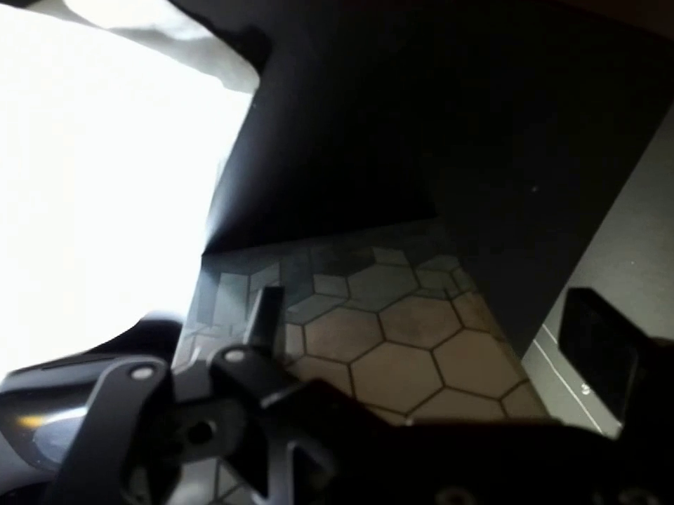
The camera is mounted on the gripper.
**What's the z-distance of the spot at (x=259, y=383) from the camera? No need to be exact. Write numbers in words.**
eleven centimetres

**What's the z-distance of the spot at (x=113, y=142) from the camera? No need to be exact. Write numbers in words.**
nineteen centimetres

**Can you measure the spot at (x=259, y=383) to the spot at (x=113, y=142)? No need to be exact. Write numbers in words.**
thirteen centimetres

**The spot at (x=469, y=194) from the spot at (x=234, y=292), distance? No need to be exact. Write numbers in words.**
eleven centimetres

